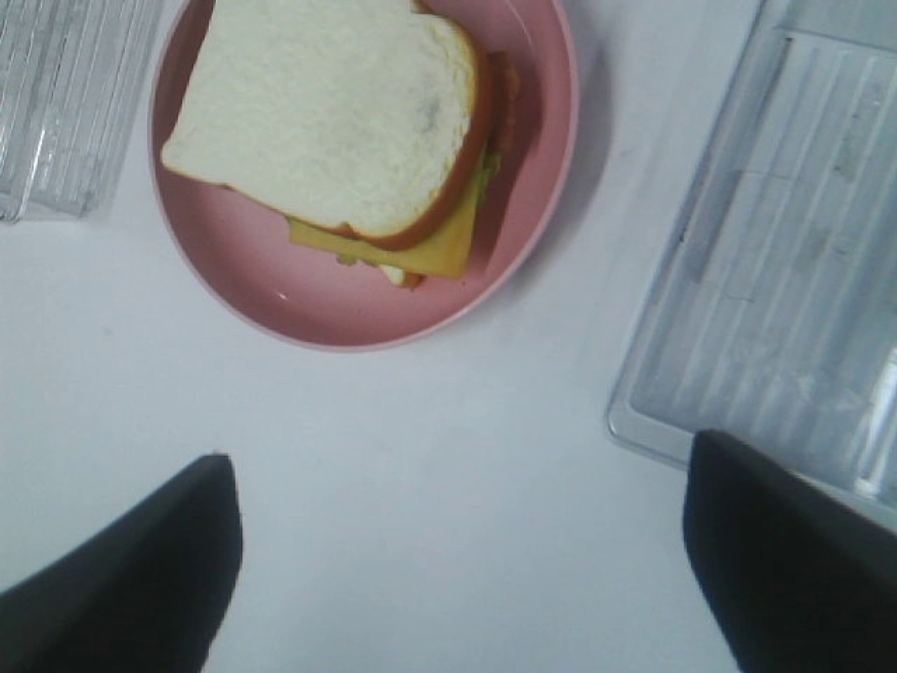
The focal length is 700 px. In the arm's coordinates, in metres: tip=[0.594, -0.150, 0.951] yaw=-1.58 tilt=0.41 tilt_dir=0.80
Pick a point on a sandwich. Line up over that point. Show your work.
Sandwich: pixel (356, 115)
Going straight down, the gripper lands at: (574, 344)
Gap right in the image: about -0.085 m
Gap up in the image: about 0.096 m
Image right, in the arm's axes = (cos(yaw), sin(yaw)) = (cos(-1.58), sin(-1.58)) = (-0.009, -1.000)
Image up, in the arm's axes = (-sin(yaw), cos(yaw)) = (1.000, -0.009)
Move = gap right * image right + gap up * image up = -0.085 * (-0.009, -1.000) + 0.096 * (1.000, -0.009) = (0.097, 0.084) m
New position = tip + move = (0.594, -0.150) + (0.097, 0.084) = (0.691, -0.066) m
Length of the move = sqrt(0.097^2 + 0.084^2) = 0.128 m
Lined up to begin with (within 0.02 m)? 0.128 >= 0.02, so no
